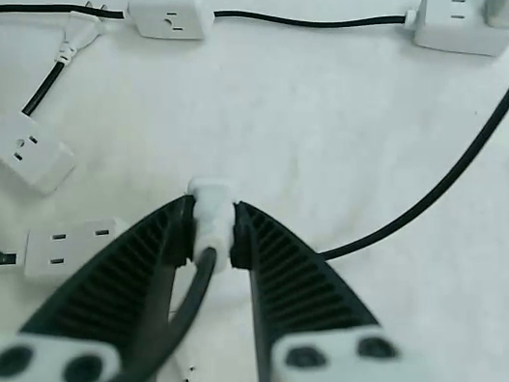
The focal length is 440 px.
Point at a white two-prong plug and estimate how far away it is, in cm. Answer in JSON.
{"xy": [211, 206], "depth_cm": 12.9}
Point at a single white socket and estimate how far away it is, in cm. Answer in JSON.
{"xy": [170, 20], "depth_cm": 27.2}
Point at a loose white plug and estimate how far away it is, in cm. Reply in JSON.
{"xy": [78, 35], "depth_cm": 29.7}
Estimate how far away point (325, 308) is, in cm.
8.8
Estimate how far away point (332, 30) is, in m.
0.272
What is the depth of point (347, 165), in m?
0.232
